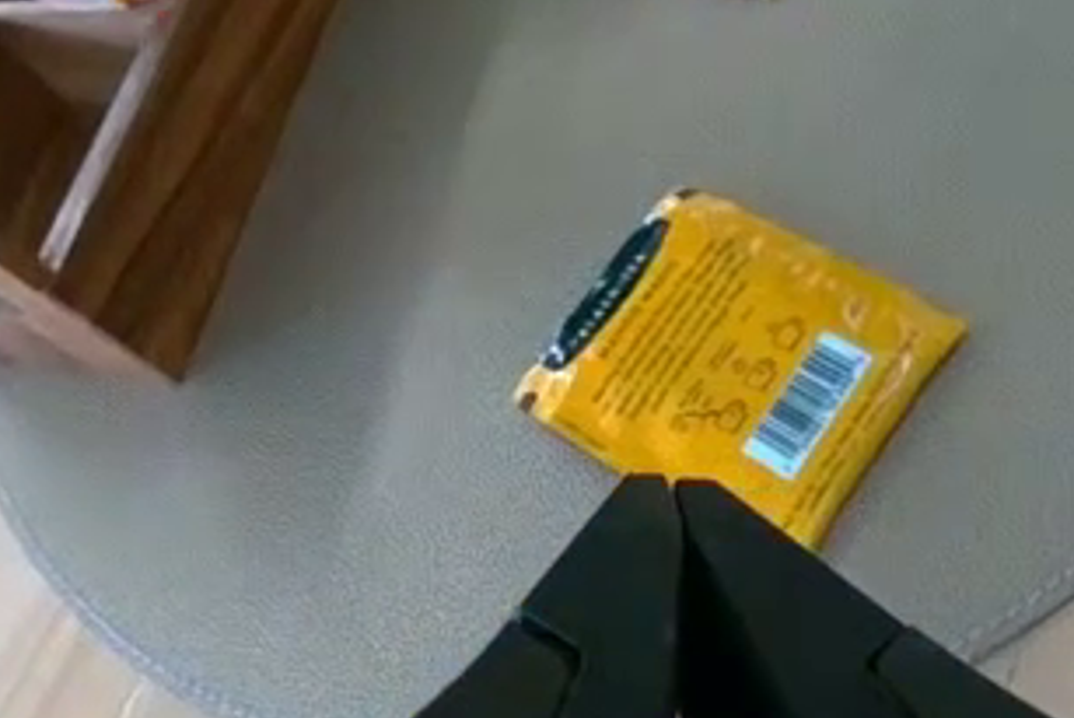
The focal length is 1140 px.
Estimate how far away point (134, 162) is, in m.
0.275
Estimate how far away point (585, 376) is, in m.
0.256
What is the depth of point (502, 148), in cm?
30.0
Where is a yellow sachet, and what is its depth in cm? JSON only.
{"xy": [736, 366], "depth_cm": 24.5}
